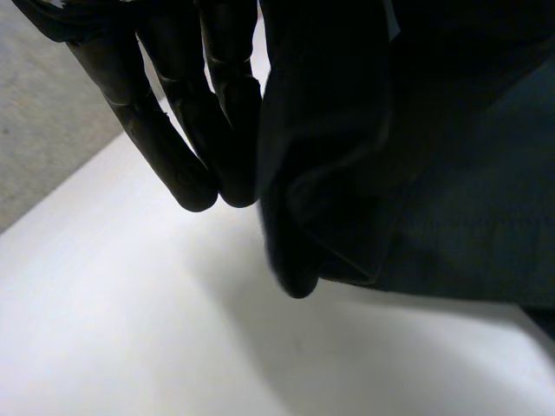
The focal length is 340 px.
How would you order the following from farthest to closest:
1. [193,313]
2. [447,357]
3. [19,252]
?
[19,252], [193,313], [447,357]

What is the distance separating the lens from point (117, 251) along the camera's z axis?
1.243 ft

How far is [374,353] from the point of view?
238 mm

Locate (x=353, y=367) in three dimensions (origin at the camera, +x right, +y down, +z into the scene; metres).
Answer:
(0.052, 0.109, 0.235)

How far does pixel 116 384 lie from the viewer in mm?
275

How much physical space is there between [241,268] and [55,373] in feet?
0.62

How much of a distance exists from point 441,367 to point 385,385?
0.04 meters

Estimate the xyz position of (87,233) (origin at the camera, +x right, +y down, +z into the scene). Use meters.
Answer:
(-0.238, 0.028, 0.421)

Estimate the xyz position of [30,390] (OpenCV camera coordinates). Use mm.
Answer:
(-217, 157, 296)

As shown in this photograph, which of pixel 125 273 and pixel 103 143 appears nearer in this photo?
pixel 125 273

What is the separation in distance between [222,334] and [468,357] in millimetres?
180

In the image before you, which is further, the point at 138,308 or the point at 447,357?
the point at 138,308

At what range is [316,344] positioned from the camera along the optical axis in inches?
9.98

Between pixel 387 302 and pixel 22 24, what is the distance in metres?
0.57

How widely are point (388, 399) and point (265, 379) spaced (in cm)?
8.5

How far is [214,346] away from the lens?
27.4cm

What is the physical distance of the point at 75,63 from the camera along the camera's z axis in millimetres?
502

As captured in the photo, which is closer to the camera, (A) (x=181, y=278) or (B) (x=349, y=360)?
(B) (x=349, y=360)

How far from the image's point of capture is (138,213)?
41.3 centimetres

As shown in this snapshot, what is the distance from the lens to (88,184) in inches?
19.60

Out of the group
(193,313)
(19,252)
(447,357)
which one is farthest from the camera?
(19,252)

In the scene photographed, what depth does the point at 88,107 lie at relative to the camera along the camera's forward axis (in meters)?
0.53

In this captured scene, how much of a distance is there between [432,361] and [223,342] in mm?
155
